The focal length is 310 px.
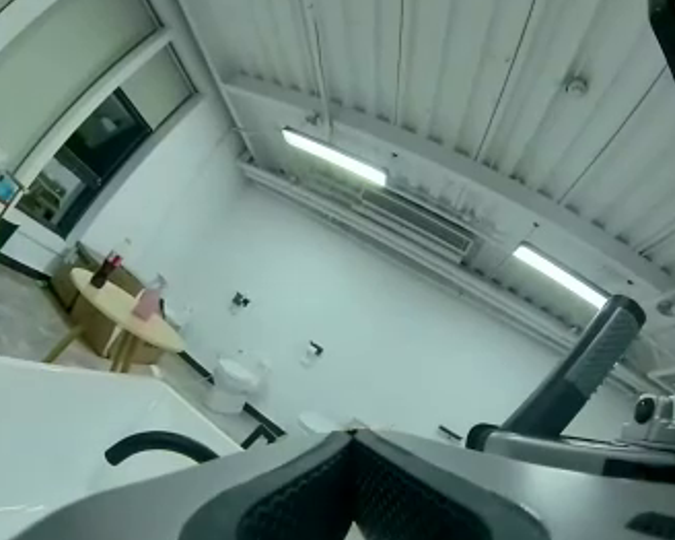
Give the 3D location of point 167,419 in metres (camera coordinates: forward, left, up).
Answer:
(1.009, 0.639, -0.553)

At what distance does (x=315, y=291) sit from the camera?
3.599 metres

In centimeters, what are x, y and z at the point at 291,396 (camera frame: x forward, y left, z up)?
(319.1, 50.6, -137.2)

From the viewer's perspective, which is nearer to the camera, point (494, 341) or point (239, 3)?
point (239, 3)

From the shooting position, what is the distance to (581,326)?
303.7 cm

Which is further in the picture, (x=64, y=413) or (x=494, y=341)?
(x=494, y=341)

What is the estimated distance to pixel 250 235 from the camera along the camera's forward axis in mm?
3935

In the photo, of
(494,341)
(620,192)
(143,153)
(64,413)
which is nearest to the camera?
(64,413)

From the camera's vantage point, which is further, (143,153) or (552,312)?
(552,312)

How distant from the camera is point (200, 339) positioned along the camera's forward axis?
3490 mm

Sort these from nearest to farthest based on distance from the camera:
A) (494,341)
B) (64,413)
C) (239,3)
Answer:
(64,413) → (239,3) → (494,341)

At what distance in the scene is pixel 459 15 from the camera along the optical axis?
1.375 meters

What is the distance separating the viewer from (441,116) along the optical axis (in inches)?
81.69

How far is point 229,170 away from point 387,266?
2.381 meters

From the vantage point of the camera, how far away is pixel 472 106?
1.848m

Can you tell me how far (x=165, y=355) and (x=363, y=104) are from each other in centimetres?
313.1

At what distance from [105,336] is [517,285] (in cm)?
405.3

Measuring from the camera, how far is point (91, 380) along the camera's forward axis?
0.767 metres

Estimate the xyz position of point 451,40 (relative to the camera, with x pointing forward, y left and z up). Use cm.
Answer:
(153.4, -65.6, 134.9)

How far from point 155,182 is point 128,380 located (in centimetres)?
269.4

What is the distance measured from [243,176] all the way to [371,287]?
234.3 centimetres

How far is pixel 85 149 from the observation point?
90.65 inches

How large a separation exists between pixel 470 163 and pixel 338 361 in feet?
7.654
